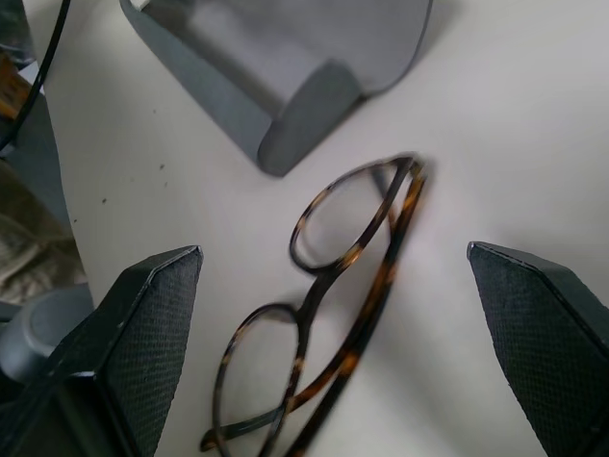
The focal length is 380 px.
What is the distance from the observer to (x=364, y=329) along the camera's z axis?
132mm

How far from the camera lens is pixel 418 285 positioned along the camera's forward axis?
0.443 feet

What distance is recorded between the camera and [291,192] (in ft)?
0.561

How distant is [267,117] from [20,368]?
0.301m

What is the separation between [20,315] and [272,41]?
30.2 centimetres

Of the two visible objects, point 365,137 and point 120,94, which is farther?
point 120,94

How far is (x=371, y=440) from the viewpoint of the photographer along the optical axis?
0.120 m

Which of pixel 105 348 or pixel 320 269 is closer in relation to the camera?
pixel 105 348

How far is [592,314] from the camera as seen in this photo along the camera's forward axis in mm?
63

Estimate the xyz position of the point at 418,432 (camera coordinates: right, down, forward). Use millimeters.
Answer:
(35, 63, 116)

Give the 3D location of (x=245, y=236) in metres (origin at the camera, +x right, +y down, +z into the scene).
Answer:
(-0.026, 0.003, 0.169)

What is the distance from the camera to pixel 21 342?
0.998 feet

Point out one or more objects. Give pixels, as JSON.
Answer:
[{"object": "glasses", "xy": [343, 238]}]

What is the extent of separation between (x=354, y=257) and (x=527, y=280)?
7.0 centimetres

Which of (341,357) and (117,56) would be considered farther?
(117,56)

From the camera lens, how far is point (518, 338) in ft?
0.262

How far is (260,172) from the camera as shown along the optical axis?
0.598 feet

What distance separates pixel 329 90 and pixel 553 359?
5.14 inches
